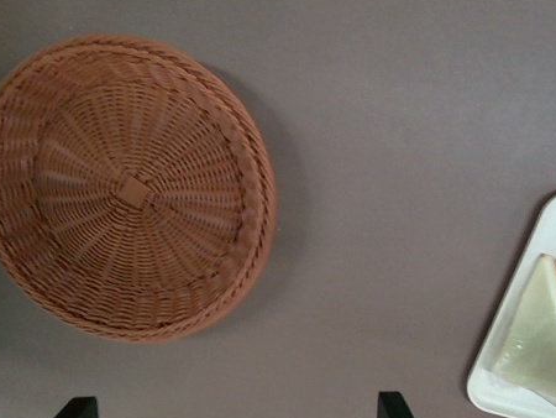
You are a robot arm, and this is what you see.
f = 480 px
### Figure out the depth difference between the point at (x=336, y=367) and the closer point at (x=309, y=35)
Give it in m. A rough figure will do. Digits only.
0.07

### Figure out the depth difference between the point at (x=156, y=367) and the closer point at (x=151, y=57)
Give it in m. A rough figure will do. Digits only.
0.13

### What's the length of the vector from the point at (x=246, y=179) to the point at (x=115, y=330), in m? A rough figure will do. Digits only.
0.21

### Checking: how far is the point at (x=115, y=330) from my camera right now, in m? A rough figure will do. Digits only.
0.50

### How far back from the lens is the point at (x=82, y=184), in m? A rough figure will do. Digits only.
0.51

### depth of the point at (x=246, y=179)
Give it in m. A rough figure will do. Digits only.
0.47

